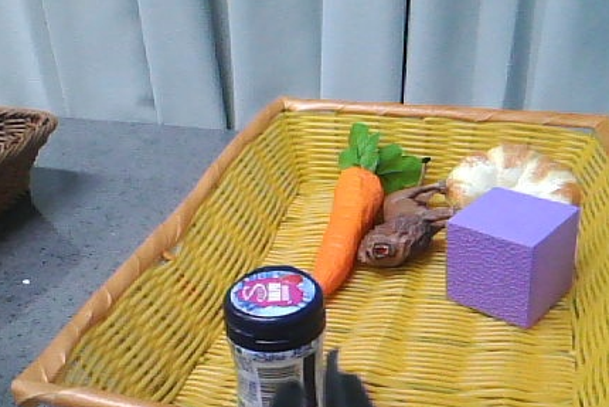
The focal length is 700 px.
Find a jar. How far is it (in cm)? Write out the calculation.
Position in the image: (275, 304)
Edges: (230, 341), (322, 341)
Size in pixels = 322 - 230 = 92 px
Real size ≈ 4.3 cm
Depth = focal length * real size / size in pixels = 700 * 4.3 / 92 = 32.7 cm
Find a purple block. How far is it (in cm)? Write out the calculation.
Position in the image: (511, 240)
Edges: (448, 241), (572, 272)
Size in pixels = sqrt((572 - 448)^2 + (272 - 241)^2) = 128 px
Real size ≈ 8.2 cm
Depth = focal length * real size / size in pixels = 700 * 8.2 / 128 = 44.8 cm
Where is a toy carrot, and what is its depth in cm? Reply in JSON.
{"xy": [376, 172], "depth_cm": 56.3}
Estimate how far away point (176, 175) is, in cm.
67.2
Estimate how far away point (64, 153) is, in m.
0.72
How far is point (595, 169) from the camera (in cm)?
52.5
